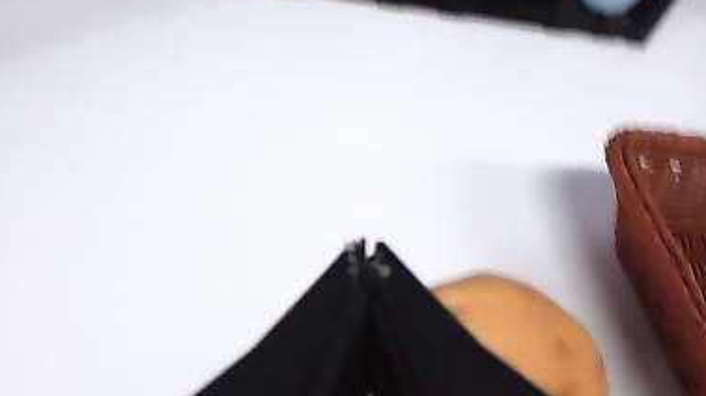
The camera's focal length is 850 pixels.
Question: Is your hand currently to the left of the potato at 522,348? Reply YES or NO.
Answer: YES

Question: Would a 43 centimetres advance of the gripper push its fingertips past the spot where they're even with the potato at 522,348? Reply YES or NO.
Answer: YES

